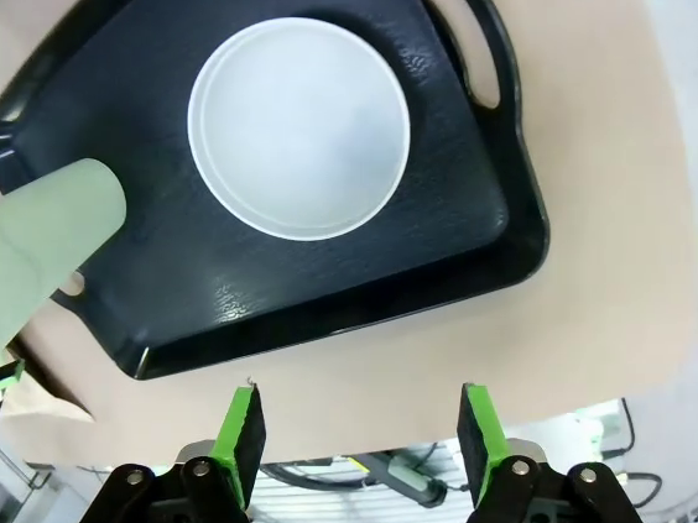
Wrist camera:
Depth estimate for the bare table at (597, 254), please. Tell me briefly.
The camera is separated from the bare table at (597, 254) by 26.4 centimeters.
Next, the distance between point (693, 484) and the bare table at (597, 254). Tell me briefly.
The segment joining point (693, 484) and the bare table at (597, 254) has a length of 238.1 centimeters.
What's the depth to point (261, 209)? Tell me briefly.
From the viewpoint of this photo, point (261, 209) is 24.2 centimeters away.
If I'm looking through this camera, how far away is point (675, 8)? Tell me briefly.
Seen from the camera, point (675, 8) lies at a depth of 78.5 centimeters.
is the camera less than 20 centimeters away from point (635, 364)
no
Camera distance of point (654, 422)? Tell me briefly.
From the lens, point (654, 422) is about 145.1 centimeters away.
